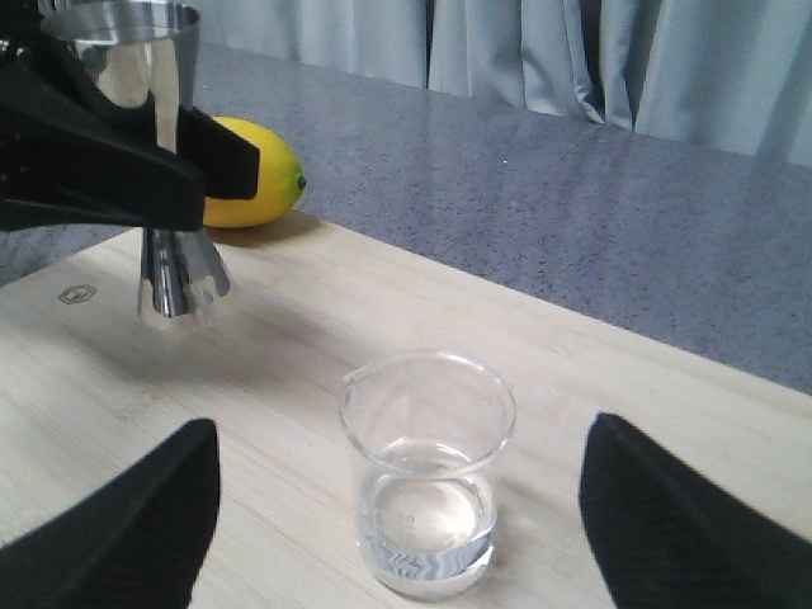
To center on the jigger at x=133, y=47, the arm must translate left.
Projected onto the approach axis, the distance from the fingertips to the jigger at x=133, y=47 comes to 3.8 inches.
